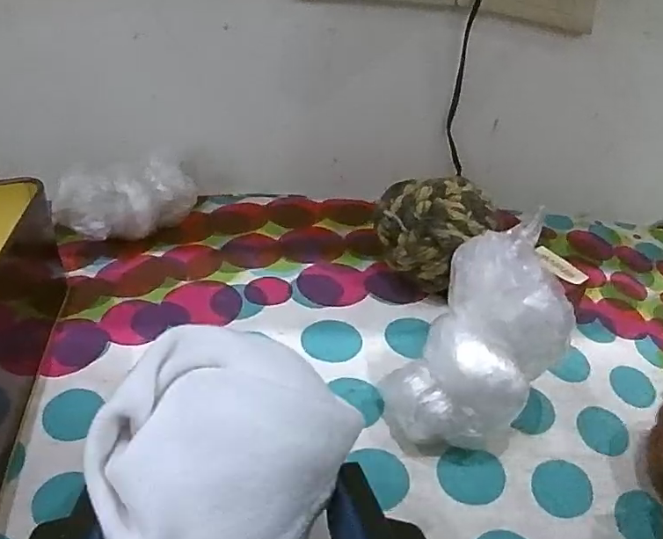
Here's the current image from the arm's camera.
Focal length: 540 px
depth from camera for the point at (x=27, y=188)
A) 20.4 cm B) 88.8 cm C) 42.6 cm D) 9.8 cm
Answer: A) 20.4 cm
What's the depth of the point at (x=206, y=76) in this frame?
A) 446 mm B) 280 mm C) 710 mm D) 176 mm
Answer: B) 280 mm
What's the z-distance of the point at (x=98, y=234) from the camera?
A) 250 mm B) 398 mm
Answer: A) 250 mm
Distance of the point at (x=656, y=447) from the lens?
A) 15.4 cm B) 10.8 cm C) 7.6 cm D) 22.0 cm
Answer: A) 15.4 cm
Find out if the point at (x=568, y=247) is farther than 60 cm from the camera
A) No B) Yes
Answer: A) No
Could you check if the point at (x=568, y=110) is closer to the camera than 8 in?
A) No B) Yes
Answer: A) No
